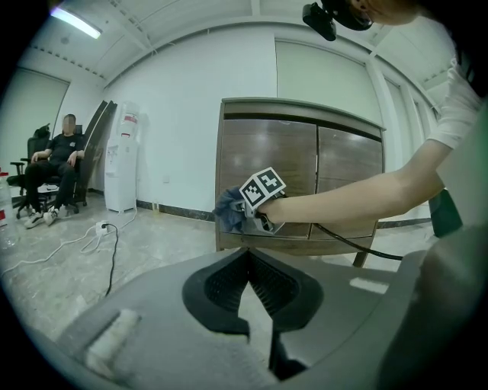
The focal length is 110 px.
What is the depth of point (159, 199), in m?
1.07
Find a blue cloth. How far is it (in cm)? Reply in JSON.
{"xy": [231, 218], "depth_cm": 38.5}
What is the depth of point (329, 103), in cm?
91.4
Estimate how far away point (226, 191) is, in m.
0.40
